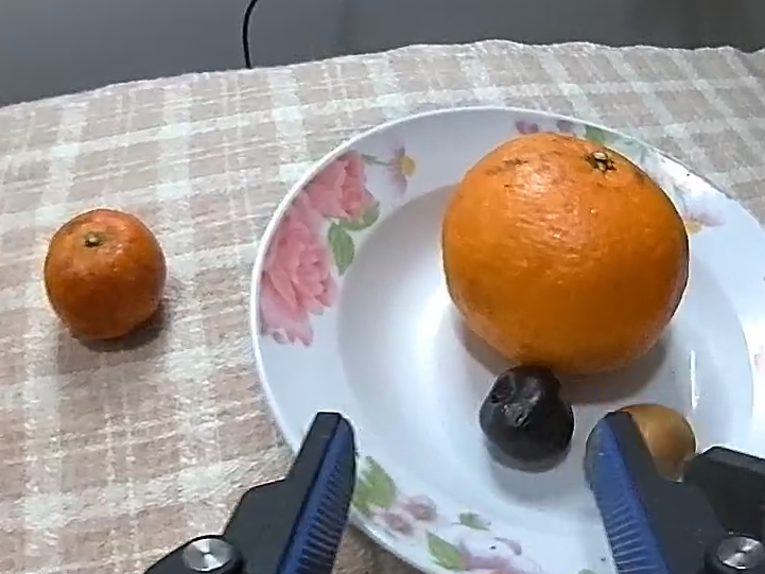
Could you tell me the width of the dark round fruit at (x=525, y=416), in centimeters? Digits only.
2.2
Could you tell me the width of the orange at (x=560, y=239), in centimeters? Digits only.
6.9
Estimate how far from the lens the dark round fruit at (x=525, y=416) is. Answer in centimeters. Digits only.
16.5
